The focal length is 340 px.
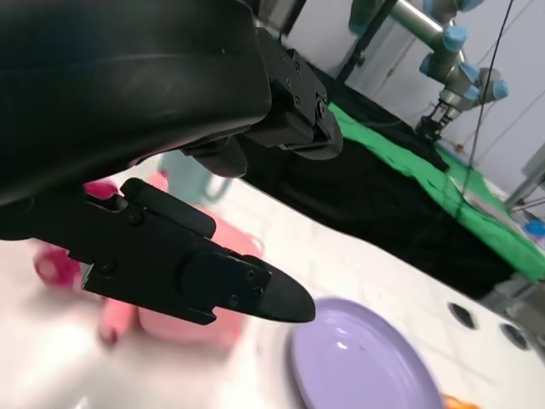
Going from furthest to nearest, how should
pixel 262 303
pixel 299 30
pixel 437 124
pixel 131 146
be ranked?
pixel 299 30, pixel 437 124, pixel 262 303, pixel 131 146

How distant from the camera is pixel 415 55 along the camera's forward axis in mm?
1675

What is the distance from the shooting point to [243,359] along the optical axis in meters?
0.325

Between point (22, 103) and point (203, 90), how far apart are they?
0.032 metres

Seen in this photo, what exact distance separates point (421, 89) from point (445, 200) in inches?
40.91

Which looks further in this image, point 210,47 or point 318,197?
point 318,197

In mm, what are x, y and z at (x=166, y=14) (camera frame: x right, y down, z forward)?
(-22, -38, 66)

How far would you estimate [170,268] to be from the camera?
0.093 metres

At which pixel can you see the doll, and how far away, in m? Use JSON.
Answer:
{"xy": [183, 328], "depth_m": 0.293}

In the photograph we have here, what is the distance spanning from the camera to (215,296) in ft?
0.334

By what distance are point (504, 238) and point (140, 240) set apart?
3.444 ft

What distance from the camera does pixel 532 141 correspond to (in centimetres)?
176.0

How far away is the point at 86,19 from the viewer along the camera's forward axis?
56 millimetres

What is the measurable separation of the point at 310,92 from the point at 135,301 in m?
0.099

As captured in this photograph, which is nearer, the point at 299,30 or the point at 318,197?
the point at 318,197

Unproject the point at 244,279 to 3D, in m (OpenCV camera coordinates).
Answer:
(-0.010, 0.024, 0.108)

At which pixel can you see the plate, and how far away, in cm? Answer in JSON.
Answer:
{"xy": [362, 367], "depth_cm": 38.9}

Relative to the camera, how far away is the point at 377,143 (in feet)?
3.080

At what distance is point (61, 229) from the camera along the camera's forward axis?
75 millimetres
